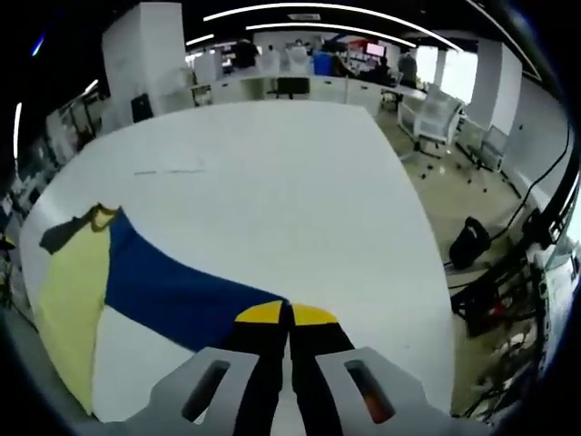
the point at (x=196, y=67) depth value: 1.63 meters.
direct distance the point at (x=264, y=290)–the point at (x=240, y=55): 4.82 meters.
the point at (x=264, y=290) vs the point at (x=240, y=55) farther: The point at (x=240, y=55).
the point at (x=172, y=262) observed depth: 0.24 meters.
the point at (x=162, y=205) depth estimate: 0.33 meters.
